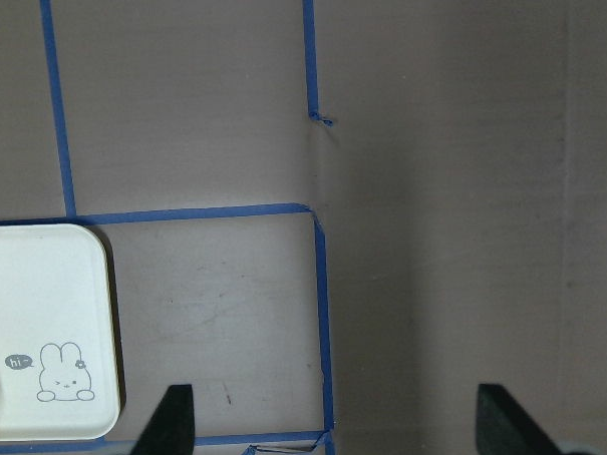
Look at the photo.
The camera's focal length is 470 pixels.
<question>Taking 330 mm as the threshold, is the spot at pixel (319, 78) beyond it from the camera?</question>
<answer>yep</answer>
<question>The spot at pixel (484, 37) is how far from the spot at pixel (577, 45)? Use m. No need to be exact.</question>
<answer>~0.09 m</answer>
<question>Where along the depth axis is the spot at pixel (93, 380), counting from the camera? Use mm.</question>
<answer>The depth is 477 mm.</answer>
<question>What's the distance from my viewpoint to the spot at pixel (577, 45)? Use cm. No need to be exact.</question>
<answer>About 43 cm.</answer>
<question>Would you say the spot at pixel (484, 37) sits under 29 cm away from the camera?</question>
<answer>nope</answer>
